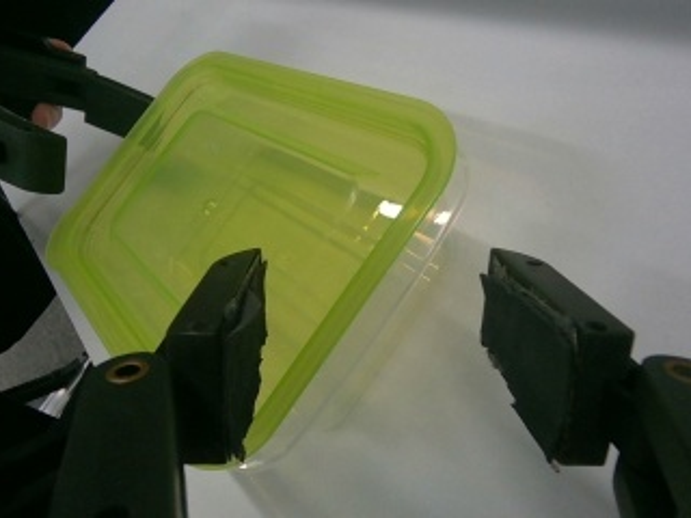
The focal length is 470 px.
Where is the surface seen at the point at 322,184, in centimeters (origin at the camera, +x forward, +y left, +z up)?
(19.4, 0.9, 3.1)

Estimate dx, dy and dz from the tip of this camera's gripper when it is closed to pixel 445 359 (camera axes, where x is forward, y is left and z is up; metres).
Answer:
(0.038, -0.025, -0.026)

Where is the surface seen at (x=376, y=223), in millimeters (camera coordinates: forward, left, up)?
(176, -12, 13)

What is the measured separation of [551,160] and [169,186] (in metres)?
0.181

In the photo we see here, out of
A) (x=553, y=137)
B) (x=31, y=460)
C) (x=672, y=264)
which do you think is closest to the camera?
(x=31, y=460)

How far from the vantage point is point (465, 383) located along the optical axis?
145mm

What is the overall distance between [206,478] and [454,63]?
0.194 meters

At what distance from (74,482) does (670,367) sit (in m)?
0.079

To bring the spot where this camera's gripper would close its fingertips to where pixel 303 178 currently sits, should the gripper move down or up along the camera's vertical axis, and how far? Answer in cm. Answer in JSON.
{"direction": "up", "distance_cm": 4.1}

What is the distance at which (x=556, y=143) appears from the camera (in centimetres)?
16.4

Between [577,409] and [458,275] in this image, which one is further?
[458,275]

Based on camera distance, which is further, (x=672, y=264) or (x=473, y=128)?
(x=473, y=128)

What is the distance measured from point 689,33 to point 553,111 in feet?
0.154

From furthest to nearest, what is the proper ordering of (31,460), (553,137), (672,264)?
(553,137), (672,264), (31,460)

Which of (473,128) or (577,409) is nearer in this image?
(577,409)

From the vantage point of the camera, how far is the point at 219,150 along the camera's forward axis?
23.0cm

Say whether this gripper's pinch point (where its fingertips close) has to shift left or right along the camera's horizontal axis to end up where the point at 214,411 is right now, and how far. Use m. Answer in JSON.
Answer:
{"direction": "left", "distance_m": 0.026}

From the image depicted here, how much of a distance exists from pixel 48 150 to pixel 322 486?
14.7 centimetres

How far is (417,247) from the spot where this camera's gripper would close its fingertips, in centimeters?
6.4

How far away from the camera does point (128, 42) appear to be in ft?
1.221

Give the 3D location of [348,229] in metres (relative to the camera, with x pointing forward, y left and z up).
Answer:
(0.180, -0.001, 0.011)

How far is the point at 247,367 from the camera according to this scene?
0.260 ft

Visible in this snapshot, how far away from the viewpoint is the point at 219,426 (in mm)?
70

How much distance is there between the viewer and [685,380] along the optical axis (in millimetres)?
66

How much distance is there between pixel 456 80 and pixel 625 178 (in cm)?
8.0

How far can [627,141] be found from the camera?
0.499 ft

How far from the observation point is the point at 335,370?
0.550 ft
